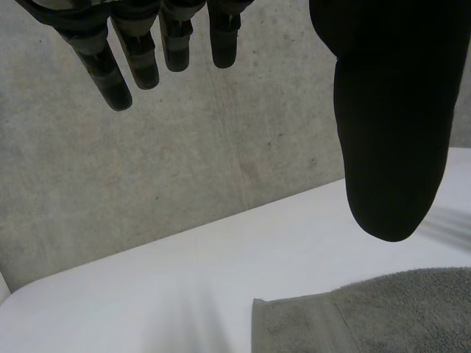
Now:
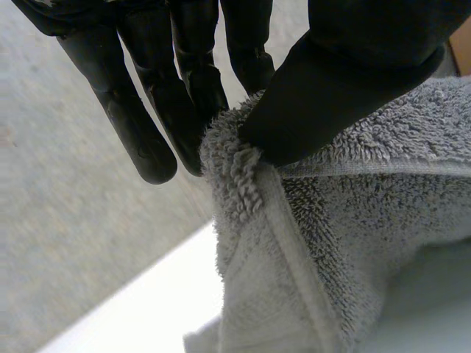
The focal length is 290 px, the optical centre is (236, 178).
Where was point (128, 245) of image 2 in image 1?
[168, 206]
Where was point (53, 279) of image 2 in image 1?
[98, 213]
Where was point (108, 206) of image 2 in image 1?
[163, 165]
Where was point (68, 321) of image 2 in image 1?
[99, 253]
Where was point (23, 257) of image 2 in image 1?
[81, 186]
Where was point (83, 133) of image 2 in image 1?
[162, 92]
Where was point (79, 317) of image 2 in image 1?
[109, 253]
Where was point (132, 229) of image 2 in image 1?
[176, 192]
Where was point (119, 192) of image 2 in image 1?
[176, 156]
